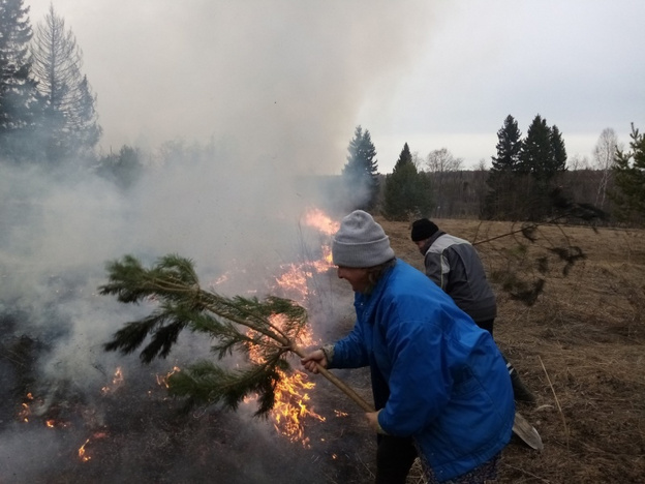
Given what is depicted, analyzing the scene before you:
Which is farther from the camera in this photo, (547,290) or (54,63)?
(54,63)

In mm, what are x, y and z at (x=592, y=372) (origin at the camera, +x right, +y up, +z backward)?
(3353, -1622, -5031)

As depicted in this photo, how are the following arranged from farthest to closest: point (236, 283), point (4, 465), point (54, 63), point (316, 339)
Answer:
point (54, 63) → point (236, 283) → point (316, 339) → point (4, 465)

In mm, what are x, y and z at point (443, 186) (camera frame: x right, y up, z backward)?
(14973, 6818, -50000)

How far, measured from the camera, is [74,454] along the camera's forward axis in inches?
137

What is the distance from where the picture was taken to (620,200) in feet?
50.4

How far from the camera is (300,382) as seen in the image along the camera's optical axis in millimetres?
4680

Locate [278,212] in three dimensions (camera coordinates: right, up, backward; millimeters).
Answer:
(-1132, 759, -10453)

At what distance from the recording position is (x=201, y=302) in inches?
100

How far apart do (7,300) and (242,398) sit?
479 cm

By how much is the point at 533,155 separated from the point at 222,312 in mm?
41568

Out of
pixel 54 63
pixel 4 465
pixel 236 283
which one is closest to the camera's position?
pixel 4 465

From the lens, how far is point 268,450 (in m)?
3.71

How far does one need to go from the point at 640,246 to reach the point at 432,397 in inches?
743

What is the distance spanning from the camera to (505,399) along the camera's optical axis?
6.16ft

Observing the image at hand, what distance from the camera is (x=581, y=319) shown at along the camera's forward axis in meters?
7.62

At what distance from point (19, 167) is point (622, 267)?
16538 millimetres

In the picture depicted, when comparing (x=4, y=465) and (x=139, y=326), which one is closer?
(x=139, y=326)

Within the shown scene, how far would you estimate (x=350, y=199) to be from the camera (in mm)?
16688

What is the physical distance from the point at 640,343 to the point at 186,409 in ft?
23.3

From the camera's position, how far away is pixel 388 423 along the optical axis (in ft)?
5.85

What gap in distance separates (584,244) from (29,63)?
24060 millimetres

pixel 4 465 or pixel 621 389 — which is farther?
pixel 621 389
